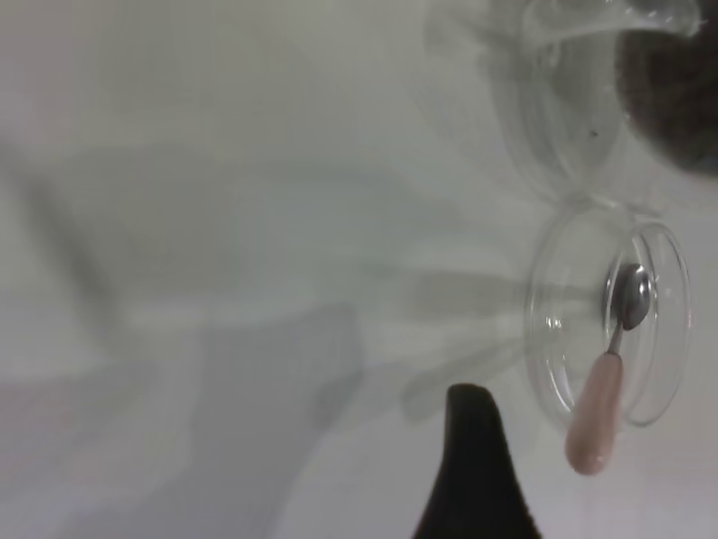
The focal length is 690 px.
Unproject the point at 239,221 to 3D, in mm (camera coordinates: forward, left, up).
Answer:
(157, 29, 13)

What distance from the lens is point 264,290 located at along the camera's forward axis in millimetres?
163

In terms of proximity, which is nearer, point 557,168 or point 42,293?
point 42,293

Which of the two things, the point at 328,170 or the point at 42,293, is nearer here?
the point at 42,293

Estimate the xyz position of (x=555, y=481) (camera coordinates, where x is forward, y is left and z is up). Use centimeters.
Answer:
(25.6, -7.0, -7.6)

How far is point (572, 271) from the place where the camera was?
0.260 meters

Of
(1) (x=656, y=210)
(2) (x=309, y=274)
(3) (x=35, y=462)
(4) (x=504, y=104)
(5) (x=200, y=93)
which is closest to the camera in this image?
(3) (x=35, y=462)

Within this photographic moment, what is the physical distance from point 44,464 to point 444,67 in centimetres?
15.2

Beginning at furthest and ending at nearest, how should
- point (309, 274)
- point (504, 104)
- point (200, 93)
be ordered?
point (504, 104), point (309, 274), point (200, 93)

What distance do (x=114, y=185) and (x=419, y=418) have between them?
110mm

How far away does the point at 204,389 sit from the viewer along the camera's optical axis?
152 millimetres

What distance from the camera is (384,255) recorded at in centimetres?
19.2

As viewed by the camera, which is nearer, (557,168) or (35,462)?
(35,462)

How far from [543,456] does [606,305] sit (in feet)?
0.225

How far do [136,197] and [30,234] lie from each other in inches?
0.85

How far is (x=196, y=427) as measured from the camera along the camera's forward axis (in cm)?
15.1

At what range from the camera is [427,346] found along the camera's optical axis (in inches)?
8.08

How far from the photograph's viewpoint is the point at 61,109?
5.10 inches

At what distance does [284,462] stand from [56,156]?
86 millimetres

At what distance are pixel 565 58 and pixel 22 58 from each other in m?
0.183

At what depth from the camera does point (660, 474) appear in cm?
31.9

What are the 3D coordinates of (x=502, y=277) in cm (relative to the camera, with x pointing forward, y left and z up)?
(23.0, -4.5, 0.0)

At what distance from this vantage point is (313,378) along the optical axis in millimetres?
174
